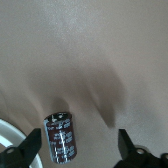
Query: State the lateral offset of the electrolytic capacitor @ (x=61, y=137) with respect to the gripper tips.
Result: Left: 17mm
